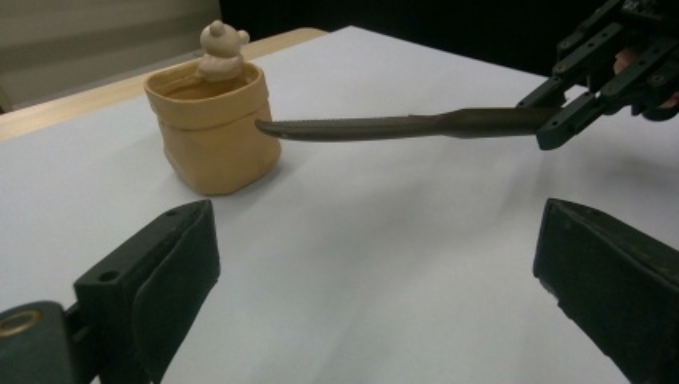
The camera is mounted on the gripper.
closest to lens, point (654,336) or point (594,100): Point (654,336)
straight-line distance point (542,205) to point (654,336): 0.238 meters
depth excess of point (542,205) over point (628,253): 0.209 meters
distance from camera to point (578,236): 0.077 meters
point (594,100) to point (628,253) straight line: 0.196 meters
